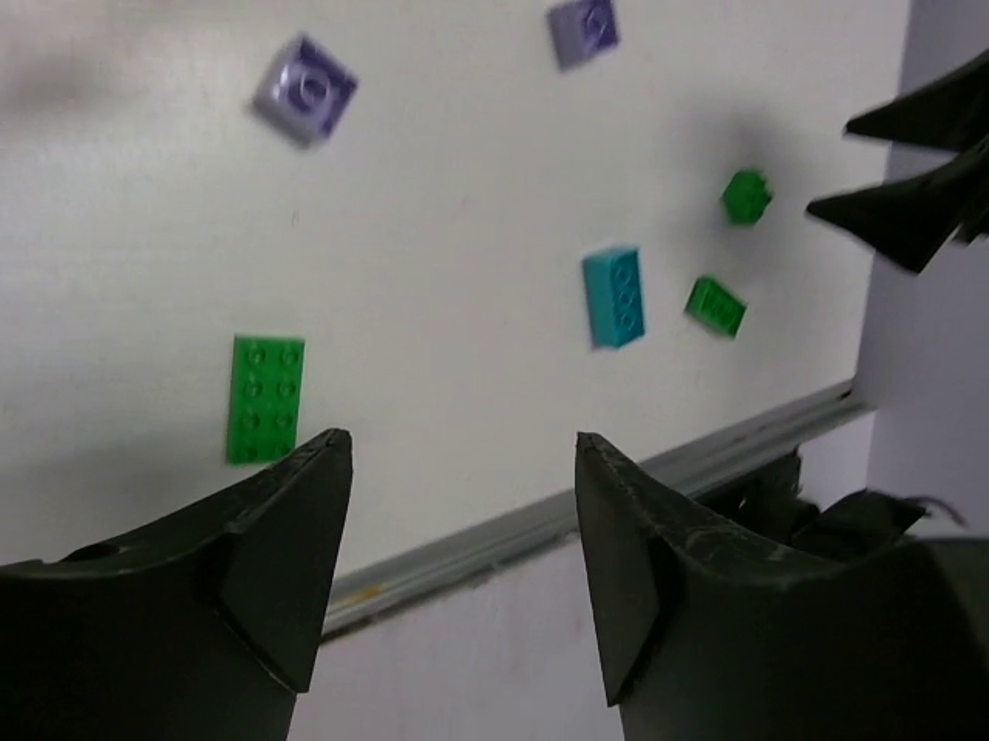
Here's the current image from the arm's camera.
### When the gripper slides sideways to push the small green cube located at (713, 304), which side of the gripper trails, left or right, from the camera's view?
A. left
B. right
A.

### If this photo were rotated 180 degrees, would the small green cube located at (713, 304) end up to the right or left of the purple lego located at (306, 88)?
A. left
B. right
A.

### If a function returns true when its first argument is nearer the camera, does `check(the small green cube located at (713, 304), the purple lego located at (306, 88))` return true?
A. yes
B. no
B.

